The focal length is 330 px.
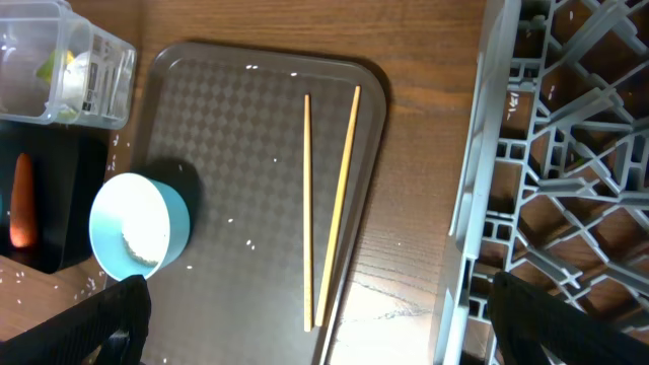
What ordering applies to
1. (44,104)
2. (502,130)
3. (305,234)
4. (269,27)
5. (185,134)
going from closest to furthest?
1. (502,130)
2. (305,234)
3. (269,27)
4. (185,134)
5. (44,104)

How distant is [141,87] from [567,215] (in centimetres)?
48.1

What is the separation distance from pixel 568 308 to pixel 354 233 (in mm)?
250

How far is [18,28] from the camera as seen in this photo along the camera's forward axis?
20.02 inches

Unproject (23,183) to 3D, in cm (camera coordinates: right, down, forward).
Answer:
(-42.9, 0.3, 47.0)

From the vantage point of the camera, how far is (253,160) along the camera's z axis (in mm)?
362

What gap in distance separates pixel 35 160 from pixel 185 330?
1.147 feet

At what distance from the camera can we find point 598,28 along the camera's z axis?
0.669ft

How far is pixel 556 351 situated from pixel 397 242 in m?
0.245

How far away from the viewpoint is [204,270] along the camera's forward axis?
0.379 metres

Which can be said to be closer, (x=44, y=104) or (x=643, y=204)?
(x=643, y=204)

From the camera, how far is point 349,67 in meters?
0.327

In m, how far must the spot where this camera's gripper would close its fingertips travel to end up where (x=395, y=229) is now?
0.229

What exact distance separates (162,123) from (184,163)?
0.204 ft

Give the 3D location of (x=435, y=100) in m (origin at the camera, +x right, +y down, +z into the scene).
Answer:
(0.106, -0.074, 0.304)

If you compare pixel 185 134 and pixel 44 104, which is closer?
pixel 185 134

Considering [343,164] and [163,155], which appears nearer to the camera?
[343,164]

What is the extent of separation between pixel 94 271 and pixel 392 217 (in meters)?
0.407

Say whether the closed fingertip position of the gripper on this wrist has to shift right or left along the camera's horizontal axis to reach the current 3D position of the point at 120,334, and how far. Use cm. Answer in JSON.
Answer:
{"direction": "left", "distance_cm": 5.0}

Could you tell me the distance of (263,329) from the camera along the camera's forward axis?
0.351 meters

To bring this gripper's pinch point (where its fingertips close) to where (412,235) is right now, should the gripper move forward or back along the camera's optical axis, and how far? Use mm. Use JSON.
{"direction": "forward", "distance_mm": 212}

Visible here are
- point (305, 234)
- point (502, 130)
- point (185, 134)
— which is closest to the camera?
point (502, 130)

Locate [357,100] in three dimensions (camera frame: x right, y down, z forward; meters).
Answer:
(0.035, -0.078, 0.322)

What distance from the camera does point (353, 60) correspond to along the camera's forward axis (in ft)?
1.088

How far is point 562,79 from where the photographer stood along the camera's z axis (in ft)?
0.867

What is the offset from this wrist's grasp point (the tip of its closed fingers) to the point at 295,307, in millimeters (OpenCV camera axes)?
(-26, 96, 244)

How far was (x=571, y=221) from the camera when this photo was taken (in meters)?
0.253
